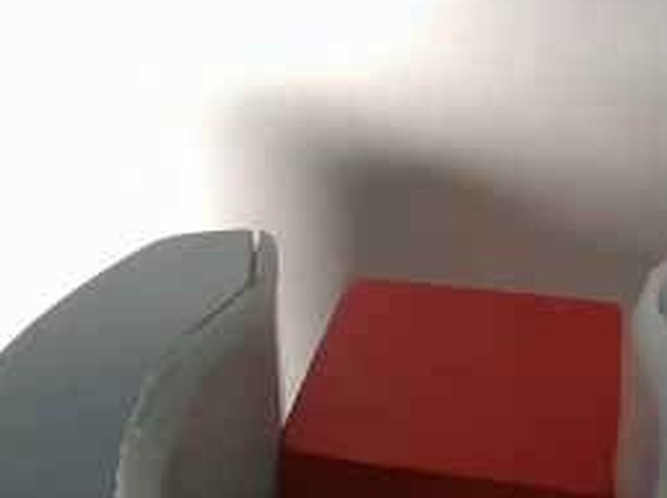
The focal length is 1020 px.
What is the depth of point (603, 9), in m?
0.156
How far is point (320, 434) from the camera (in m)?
0.120
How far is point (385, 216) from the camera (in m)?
0.186
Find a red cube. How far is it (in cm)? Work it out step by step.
Pixel: (455, 418)
Opposite edges: (281, 460), (613, 474)
Span in the image = √((613 − 281)² + (474 − 460)²) = 332 px
True span ≈ 3.8 cm
Distance = focal length × true span ÷ span in the image = 1020 × 3.8 ÷ 332 = 11.7 cm
